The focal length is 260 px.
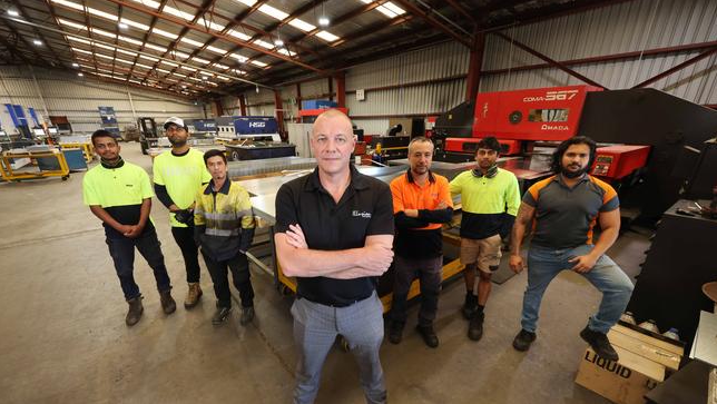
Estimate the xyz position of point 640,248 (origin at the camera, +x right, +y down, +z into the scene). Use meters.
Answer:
(4.74, 0.78, 4.38)

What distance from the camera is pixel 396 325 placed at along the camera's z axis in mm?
2525

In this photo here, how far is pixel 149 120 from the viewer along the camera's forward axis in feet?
53.9

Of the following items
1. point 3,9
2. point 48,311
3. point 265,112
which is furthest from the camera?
point 265,112

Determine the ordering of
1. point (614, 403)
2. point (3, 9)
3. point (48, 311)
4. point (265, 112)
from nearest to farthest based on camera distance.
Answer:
point (614, 403) → point (48, 311) → point (3, 9) → point (265, 112)

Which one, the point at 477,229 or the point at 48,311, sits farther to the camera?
the point at 48,311

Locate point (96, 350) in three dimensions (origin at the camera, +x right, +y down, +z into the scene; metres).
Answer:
(-2.46, 1.39, 2.48)

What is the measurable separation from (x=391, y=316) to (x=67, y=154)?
15.6m

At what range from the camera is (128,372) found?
2249 mm

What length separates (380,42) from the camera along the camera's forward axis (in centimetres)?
1034

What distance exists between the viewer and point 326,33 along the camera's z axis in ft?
32.9

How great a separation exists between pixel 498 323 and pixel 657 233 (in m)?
1.59

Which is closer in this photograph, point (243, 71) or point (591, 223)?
point (591, 223)

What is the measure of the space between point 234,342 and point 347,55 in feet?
41.1

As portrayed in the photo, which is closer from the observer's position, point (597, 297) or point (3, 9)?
point (597, 297)

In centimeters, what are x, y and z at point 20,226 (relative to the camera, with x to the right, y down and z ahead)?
(-710, 51, 555)

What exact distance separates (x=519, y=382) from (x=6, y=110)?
62.2ft

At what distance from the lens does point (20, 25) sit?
1305 centimetres

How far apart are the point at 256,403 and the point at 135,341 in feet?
5.08

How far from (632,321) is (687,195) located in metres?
1.64

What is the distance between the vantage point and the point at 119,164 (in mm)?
2495

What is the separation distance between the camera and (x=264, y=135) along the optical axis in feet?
33.6

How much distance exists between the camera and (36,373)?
7.32ft
